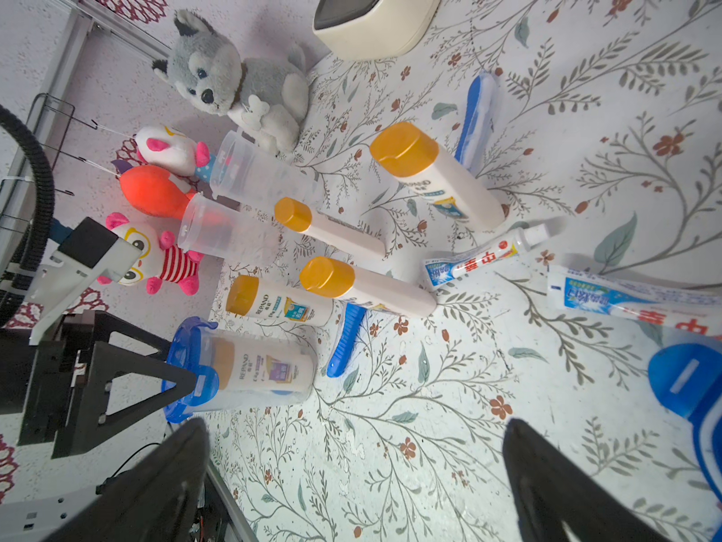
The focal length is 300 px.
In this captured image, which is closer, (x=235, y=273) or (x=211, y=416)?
(x=211, y=416)

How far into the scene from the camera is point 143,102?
0.68 metres

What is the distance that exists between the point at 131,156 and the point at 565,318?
0.82 metres

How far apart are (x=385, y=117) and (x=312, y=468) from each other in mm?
402

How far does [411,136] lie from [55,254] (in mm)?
256

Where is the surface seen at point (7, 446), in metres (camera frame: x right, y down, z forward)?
(-0.672, 0.310, 0.570)

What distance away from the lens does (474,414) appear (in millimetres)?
228

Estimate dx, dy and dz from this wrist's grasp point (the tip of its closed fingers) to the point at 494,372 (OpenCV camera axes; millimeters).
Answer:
(99, 20, 128)

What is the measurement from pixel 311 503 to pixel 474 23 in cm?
50.5

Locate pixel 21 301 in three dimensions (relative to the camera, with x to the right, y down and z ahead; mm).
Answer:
(-226, 19, 198)

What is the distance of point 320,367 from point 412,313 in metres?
0.16

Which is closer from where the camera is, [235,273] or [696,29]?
[696,29]

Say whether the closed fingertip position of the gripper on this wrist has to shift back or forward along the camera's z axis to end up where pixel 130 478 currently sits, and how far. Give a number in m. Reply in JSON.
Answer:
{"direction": "back", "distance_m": 0.027}

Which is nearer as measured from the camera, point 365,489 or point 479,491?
point 479,491

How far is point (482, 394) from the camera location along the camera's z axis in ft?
0.74

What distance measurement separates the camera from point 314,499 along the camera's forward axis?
0.33 meters

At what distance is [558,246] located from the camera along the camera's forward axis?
0.696ft

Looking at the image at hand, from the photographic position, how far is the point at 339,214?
16.35 inches

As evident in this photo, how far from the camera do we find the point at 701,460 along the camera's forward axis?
0.14m

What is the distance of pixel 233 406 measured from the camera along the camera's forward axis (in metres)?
0.32

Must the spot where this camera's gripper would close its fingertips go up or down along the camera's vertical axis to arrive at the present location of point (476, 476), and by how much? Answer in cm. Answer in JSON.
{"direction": "down", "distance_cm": 8.6}

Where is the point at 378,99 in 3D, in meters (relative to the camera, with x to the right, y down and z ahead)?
(0.024, -0.218, 0.408)

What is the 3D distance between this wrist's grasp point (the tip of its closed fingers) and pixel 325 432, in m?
0.27

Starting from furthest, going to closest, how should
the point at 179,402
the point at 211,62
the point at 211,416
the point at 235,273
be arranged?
the point at 235,273, the point at 211,416, the point at 211,62, the point at 179,402

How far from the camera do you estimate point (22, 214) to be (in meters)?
0.54

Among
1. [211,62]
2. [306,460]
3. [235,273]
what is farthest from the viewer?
[235,273]

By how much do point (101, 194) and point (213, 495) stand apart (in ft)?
1.92
